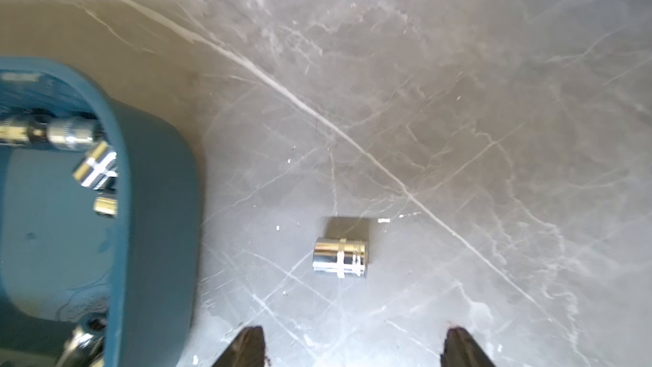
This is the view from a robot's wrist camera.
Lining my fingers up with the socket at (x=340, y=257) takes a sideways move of 0.3 centimetres to the left.
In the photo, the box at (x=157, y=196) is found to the left of the gripper.
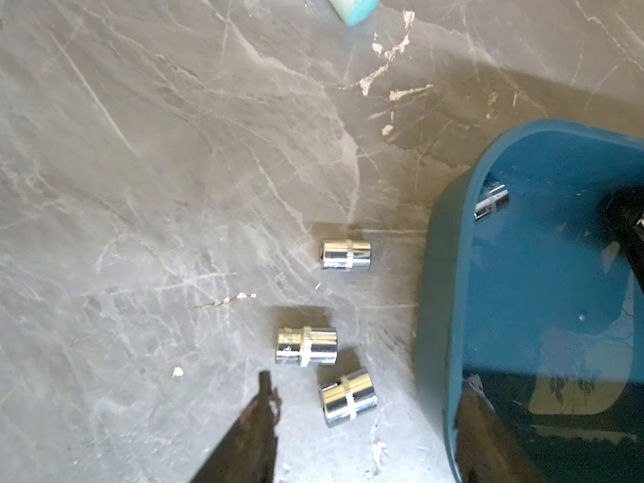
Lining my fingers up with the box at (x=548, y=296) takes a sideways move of 11.3 centimetres to the right.
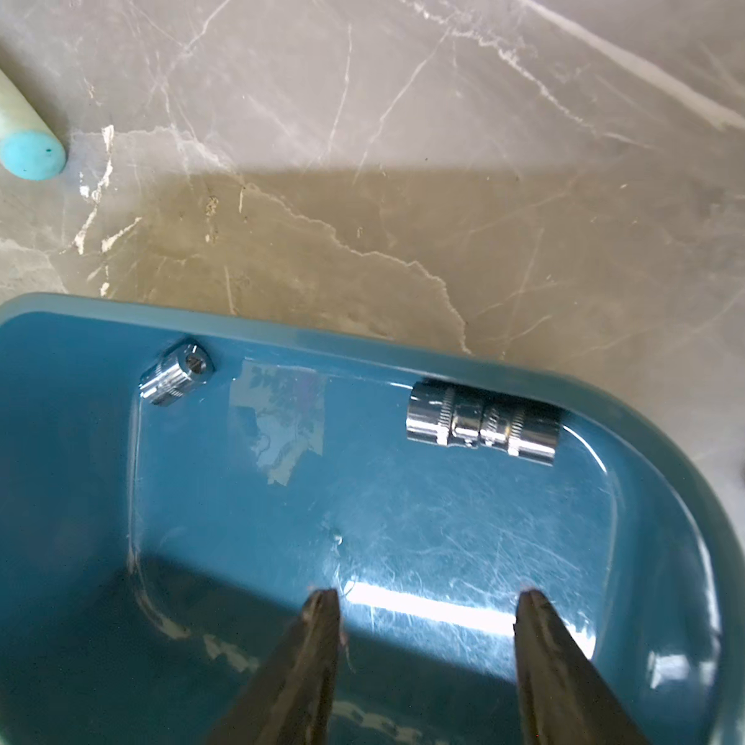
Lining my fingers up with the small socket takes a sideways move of 10.2 centimetres to the left.
